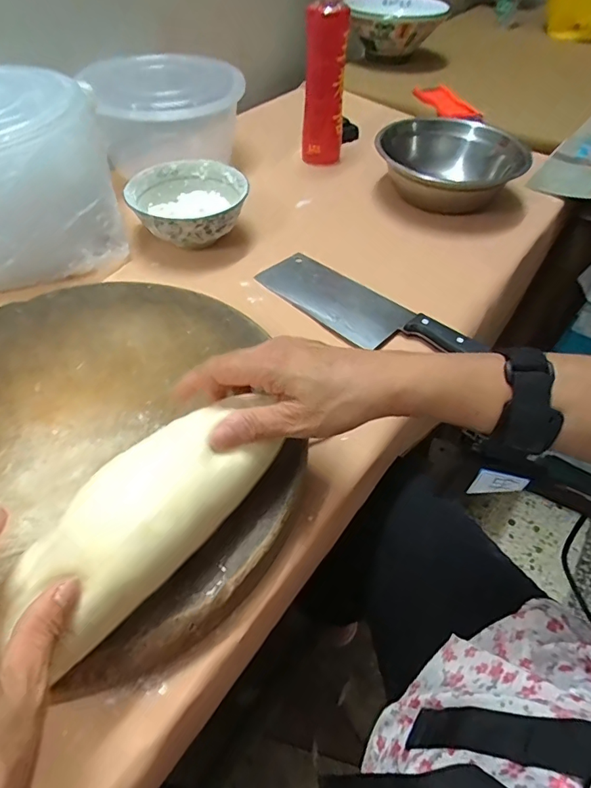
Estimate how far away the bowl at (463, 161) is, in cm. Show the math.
Opposite edges: (376, 150), (532, 162)
Actual size ≈ 22.6 cm
Apparent size = √((532 − 376)² + (162 − 150)²) = 156 px
Focal length ≈ 470 px
Depth = focal length × actual size ÷ apparent size = 470 × 22.6 ÷ 156 = 68.1 cm
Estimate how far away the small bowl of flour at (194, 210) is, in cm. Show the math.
Opposite edges: (123, 194), (248, 194)
Actual size ≈ 15.9 cm
Apparent size = 248 − 123 = 125 px
Depth = focal length × actual size ÷ apparent size = 470 × 15.9 ÷ 125 = 59.8 cm
